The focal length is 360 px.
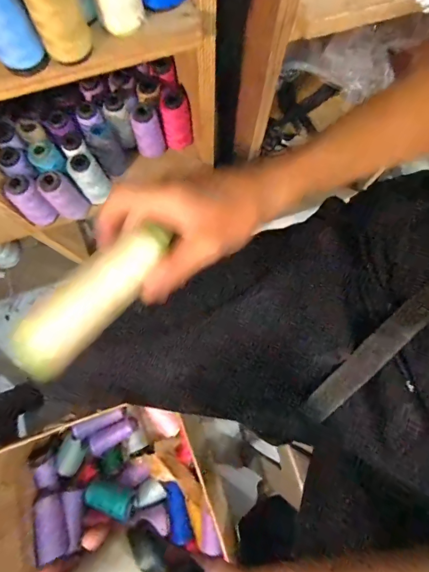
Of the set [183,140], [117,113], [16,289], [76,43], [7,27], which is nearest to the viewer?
[7,27]

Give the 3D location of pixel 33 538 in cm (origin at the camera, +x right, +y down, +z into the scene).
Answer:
(-33.9, 46.6, 72.8)

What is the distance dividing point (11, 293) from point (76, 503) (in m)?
0.566

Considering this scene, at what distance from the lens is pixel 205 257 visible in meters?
0.258

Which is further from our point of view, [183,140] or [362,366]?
[183,140]

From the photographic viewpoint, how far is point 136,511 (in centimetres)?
81.9

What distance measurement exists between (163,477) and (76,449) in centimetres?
22.8

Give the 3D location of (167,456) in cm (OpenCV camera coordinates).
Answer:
(-10.1, 36.1, 82.2)

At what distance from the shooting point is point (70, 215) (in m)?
0.618

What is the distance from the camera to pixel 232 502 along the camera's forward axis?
869 millimetres

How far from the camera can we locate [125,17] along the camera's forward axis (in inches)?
12.88

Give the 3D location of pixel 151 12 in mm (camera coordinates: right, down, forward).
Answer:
(-64, -276, 338)

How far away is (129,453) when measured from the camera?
0.838 meters

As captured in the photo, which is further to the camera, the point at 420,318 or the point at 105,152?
the point at 105,152

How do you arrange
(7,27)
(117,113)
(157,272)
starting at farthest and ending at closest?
1. (117,113)
2. (7,27)
3. (157,272)

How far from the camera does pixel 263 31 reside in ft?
1.676

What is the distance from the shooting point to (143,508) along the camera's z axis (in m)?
0.815

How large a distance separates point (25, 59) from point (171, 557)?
16.33 inches

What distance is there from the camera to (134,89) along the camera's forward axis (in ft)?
1.843

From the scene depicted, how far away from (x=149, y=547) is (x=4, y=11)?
40.9 cm

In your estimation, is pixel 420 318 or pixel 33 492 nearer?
pixel 420 318

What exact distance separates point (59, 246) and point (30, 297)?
1.055 feet

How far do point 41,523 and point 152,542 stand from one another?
649 mm
